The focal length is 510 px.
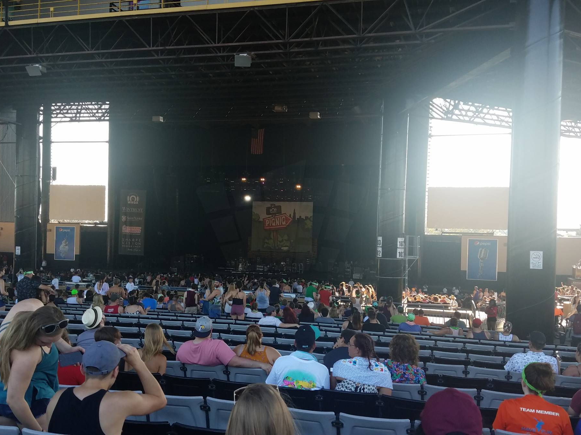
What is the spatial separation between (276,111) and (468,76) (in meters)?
9.95

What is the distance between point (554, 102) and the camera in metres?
10.5

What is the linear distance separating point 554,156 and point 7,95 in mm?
21059

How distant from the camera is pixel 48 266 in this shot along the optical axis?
2969cm

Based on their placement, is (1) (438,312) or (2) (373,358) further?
(1) (438,312)

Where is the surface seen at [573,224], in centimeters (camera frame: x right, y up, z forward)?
(2246, -55, 4109)

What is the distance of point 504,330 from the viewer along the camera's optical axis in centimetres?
1008

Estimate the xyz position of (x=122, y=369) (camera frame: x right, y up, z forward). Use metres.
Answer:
(-1.59, -1.44, 4.81)

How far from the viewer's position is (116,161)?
28049mm

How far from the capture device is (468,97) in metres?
22.1

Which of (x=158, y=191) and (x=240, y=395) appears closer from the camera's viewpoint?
(x=240, y=395)

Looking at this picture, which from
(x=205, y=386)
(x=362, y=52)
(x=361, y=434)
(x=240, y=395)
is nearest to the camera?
(x=240, y=395)

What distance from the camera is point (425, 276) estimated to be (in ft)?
93.9

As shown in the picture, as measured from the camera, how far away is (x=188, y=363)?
497 centimetres

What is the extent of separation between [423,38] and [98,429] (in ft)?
47.0

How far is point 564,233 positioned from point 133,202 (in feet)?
99.7

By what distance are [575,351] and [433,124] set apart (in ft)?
69.5

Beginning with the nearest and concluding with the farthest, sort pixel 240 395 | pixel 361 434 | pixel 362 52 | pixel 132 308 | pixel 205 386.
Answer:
1. pixel 240 395
2. pixel 361 434
3. pixel 205 386
4. pixel 132 308
5. pixel 362 52

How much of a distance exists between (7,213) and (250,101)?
19.3 meters

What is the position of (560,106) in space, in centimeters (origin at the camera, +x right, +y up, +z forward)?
(542, 223, 1040)

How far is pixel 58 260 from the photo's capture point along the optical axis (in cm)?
2846

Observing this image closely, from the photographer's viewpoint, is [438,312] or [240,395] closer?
[240,395]

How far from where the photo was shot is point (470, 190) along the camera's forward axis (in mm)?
27050
